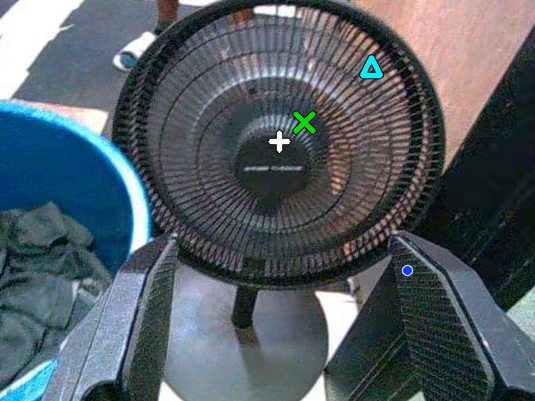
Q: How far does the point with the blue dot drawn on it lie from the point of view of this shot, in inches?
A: 4.2 in
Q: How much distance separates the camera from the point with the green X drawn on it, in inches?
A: 17.9 in
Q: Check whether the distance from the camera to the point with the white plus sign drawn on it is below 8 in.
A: no
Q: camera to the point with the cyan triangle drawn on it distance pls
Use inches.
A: 16.8 in
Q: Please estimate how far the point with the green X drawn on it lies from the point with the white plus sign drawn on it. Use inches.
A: 1.3 in
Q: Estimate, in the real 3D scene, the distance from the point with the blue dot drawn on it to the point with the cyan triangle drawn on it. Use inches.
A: 14.0 in
